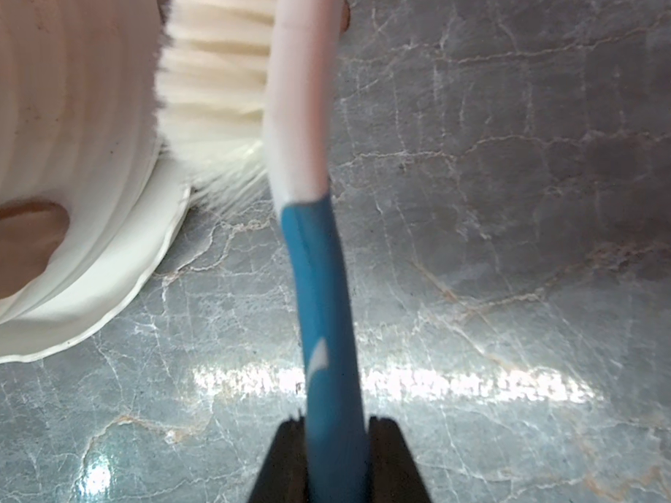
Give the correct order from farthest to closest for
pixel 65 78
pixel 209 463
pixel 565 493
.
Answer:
pixel 209 463 → pixel 565 493 → pixel 65 78

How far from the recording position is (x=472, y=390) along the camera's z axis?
199mm

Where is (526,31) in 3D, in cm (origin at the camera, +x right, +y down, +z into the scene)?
(7.2, -7.7, 17.5)

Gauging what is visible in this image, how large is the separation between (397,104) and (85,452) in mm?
210

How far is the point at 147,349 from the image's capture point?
233 mm

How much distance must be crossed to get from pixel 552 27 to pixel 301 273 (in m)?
0.15

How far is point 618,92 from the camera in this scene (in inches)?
6.74

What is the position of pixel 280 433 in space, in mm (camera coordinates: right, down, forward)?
(-10, 30, 95)

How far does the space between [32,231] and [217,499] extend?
0.466 ft

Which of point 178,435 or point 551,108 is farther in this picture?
point 178,435

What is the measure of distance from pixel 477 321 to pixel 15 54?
0.17m

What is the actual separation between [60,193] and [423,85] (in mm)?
133

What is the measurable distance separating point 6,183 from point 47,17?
44 millimetres

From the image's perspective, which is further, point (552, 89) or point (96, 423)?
point (96, 423)

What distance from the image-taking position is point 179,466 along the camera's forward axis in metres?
0.24

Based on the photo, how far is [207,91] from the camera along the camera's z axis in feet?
0.28

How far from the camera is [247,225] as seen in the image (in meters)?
0.21

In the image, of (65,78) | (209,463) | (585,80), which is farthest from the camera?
(209,463)

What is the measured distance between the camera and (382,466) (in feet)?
0.27

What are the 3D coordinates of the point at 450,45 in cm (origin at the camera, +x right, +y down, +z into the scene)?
(4.5, -7.5, 18.2)

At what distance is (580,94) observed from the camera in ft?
0.57

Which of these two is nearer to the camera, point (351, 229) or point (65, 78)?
point (65, 78)

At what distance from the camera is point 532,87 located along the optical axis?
178mm
